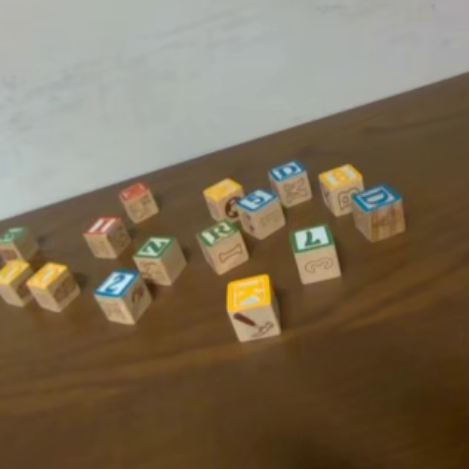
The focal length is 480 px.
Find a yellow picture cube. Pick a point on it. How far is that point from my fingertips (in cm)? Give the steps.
Where the fingertips would meet: at (216, 397), depth ≈ 9.5 cm
Yellow picture cube: at (252, 305), depth ≈ 31.9 cm
Forward = object depth − fingertip depth = 31.9 − 9.5 = 22.4 cm
Right of the fingertips ≈ 2.3 cm
Down from the fingertips ≈ 2.1 cm
Total distance = √(forward² + right² + down²) = √(22.4² + 2.3² + 2.1²) = 22.6 cm
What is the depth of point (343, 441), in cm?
25.3
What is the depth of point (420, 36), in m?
0.575
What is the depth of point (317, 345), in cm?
31.2
